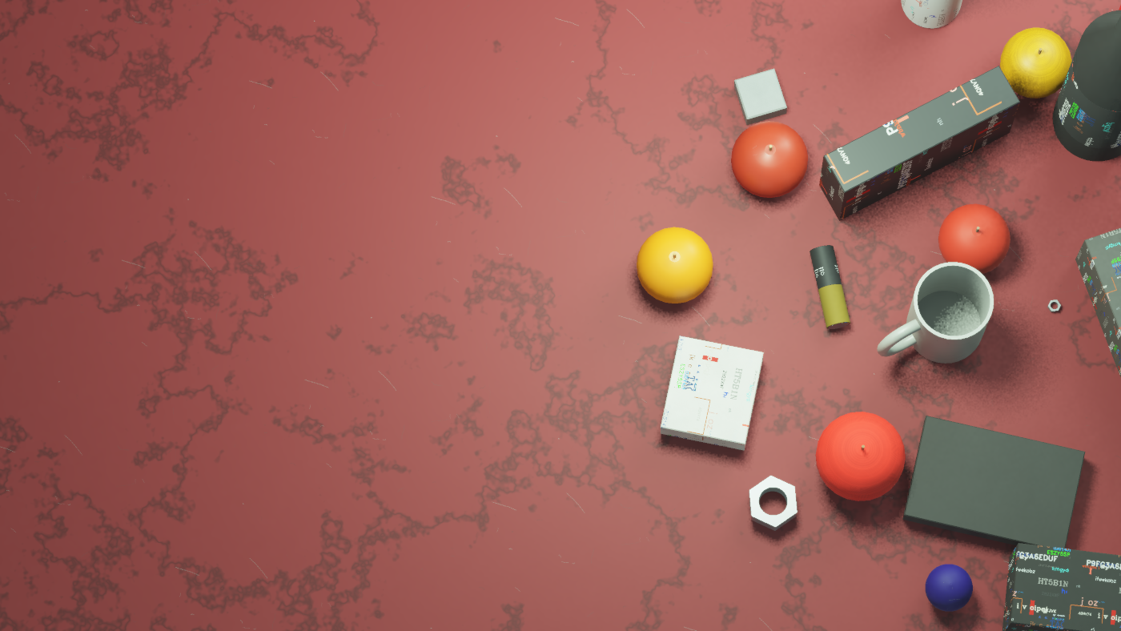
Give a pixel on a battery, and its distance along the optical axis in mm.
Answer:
(829,287), 2723 mm

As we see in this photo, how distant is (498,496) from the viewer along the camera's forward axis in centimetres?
271.4

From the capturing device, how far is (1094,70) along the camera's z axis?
257.2 cm

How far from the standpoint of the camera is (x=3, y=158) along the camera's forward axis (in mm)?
2800

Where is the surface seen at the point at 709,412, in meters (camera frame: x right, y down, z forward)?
(0.127, 0.083, 2.693)

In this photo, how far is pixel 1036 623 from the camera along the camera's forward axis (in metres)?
2.595

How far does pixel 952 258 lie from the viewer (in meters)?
2.704

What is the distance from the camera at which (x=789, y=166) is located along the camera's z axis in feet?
8.900

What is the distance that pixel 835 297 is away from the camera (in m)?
2.720

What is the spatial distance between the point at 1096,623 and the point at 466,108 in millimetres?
708

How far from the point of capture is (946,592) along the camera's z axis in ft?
8.666

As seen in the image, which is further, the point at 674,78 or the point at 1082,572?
the point at 674,78

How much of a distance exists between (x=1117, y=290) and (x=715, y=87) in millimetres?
397

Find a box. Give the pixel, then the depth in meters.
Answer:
(993,484), 2.676 meters

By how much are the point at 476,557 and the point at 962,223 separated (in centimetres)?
50.3

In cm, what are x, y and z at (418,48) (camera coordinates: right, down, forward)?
(-12.6, -23.7, 280.8)

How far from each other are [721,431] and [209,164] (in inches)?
20.17
